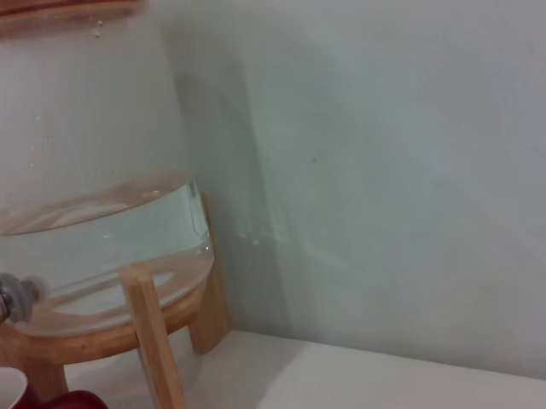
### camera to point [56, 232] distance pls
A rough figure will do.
0.31 m.

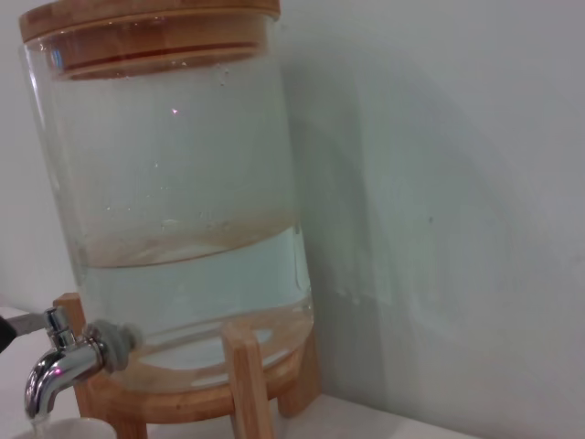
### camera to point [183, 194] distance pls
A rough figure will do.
0.31 m.

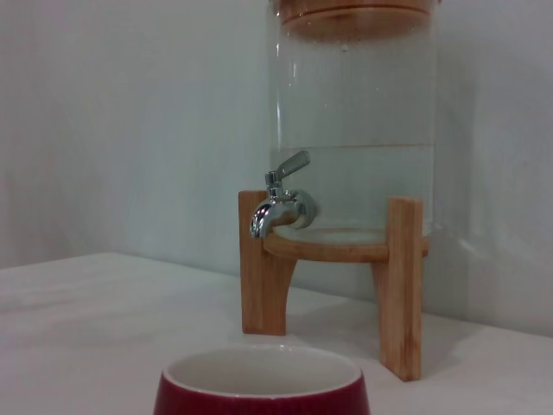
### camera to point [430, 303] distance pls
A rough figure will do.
0.58 m.

